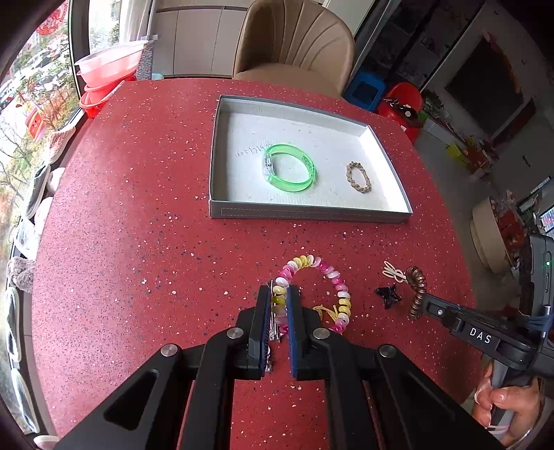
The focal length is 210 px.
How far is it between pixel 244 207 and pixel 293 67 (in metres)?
0.926

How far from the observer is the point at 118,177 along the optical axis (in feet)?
0.673

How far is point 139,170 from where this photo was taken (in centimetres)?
21.8

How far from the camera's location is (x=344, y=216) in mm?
253

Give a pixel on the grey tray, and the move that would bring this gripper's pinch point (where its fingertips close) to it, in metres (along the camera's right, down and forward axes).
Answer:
[311, 213], offset (0.036, -0.061, 0.104)

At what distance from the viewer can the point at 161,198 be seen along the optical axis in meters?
0.213

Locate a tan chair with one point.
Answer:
(294, 41)

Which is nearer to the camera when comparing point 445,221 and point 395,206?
point 395,206

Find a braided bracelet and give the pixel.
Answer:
(363,188)

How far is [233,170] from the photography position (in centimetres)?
25.1

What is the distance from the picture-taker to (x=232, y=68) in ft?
3.753

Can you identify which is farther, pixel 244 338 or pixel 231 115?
pixel 231 115

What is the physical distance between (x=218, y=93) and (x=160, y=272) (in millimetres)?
339

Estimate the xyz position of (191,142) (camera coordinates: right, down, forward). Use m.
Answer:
(-0.122, -0.131, 0.259)

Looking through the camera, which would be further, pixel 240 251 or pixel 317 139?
pixel 317 139

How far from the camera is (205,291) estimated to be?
18.9 cm

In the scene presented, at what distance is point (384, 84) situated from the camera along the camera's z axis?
1.176 meters

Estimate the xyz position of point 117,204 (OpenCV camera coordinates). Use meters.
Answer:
(-0.186, -0.037, 0.192)

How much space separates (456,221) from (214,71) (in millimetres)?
2297

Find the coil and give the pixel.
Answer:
[415, 290]

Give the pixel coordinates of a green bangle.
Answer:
[294, 187]

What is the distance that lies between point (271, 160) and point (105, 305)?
0.867 ft
